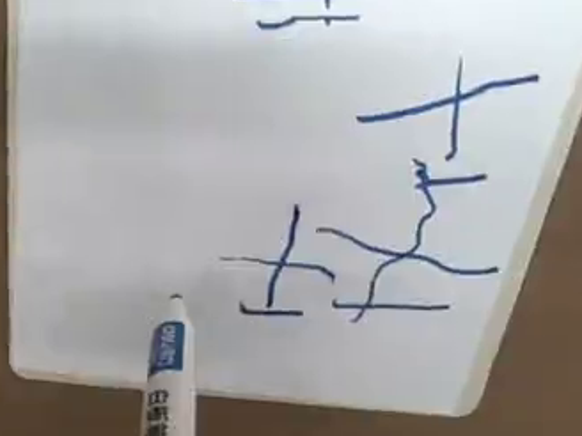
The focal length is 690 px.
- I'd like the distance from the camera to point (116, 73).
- 25.8 cm.
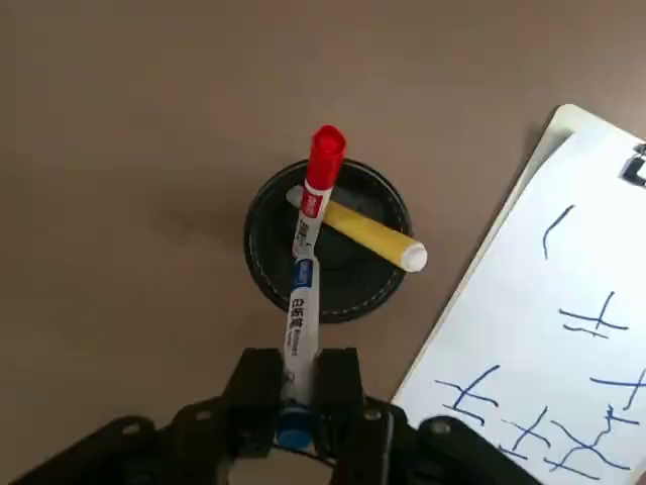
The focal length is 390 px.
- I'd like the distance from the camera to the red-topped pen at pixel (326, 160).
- 17.1 cm.
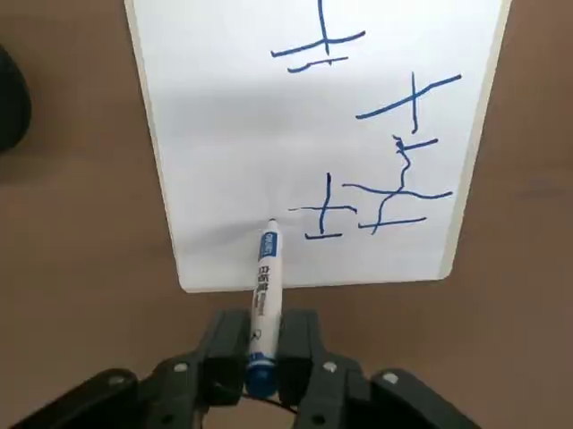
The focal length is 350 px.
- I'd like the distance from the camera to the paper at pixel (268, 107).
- 22.0 cm.
